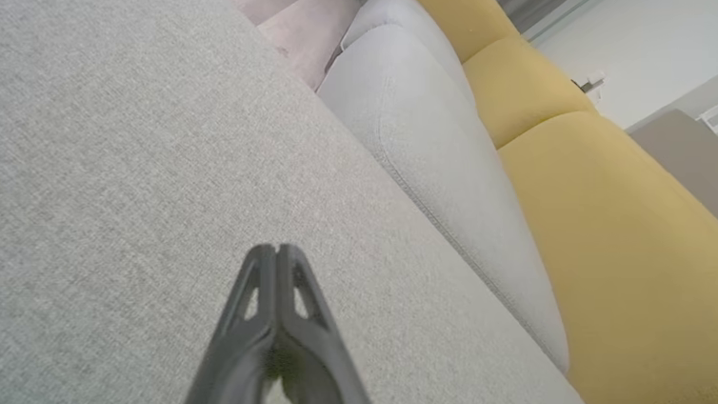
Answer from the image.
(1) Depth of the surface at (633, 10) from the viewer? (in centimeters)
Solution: 265.4 cm
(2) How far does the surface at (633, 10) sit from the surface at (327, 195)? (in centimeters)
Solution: 290.5 cm
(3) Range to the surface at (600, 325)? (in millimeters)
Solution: 917 mm
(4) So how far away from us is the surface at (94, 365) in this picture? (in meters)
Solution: 0.132 m
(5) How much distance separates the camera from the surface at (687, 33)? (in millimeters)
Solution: 2135 mm
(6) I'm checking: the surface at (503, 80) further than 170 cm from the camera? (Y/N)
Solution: Y
